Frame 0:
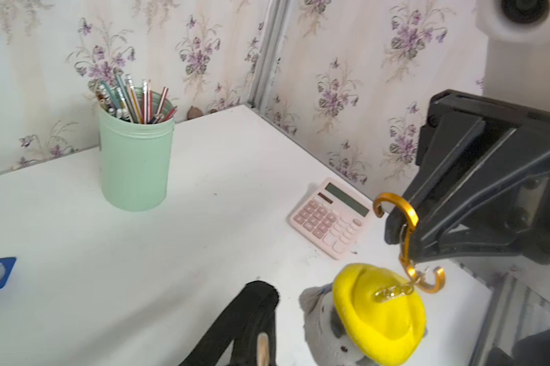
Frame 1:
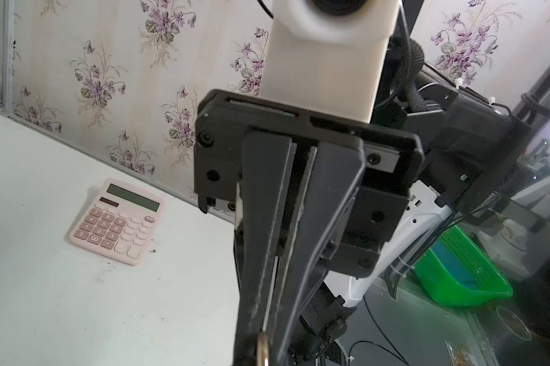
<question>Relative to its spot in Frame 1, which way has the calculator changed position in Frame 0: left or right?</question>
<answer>right</answer>
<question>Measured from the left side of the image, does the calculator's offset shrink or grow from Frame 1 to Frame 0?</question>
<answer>grow</answer>
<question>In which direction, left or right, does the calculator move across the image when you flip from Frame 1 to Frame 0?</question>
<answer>right</answer>
